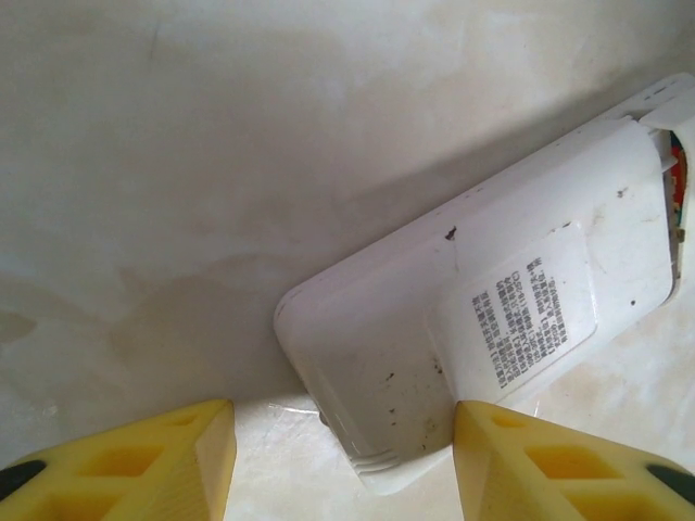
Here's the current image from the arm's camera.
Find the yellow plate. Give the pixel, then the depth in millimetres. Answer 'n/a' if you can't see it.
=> n/a
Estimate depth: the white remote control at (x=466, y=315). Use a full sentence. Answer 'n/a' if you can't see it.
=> The camera depth at the white remote control at (x=466, y=315) is 87 mm.
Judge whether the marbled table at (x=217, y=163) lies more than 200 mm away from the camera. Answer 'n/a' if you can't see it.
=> No
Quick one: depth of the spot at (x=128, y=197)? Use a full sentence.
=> Along the camera's viewing axis, the spot at (x=128, y=197) is 76 mm out.
